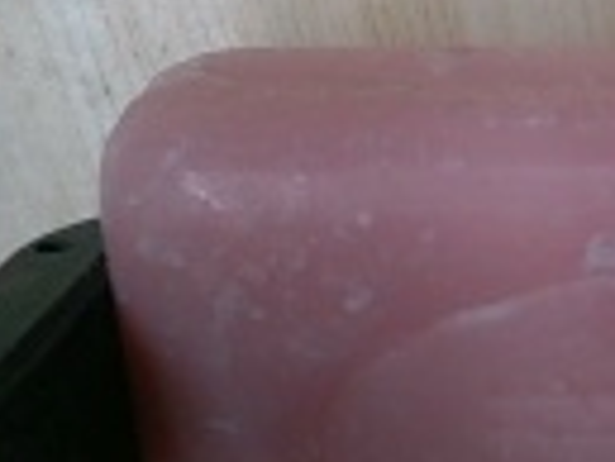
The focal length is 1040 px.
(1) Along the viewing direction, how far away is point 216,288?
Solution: I'd say 0.074 m.
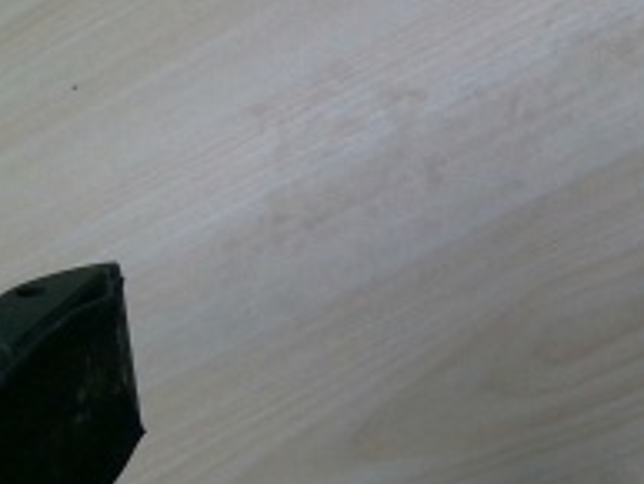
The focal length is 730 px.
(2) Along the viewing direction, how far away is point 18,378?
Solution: I'd say 0.073 m.
